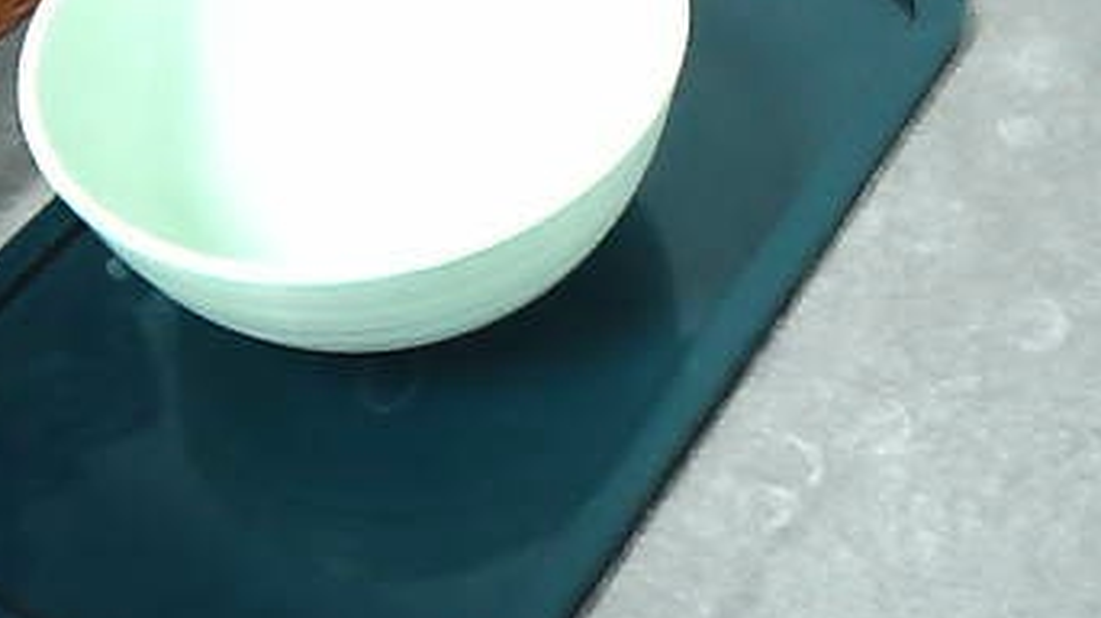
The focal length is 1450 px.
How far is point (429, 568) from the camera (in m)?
0.288
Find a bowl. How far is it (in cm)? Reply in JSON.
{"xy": [346, 82], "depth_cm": 34.6}
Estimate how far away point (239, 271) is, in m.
0.260
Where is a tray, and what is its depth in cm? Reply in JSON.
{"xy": [181, 529], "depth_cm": 29.9}
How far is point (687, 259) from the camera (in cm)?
32.7
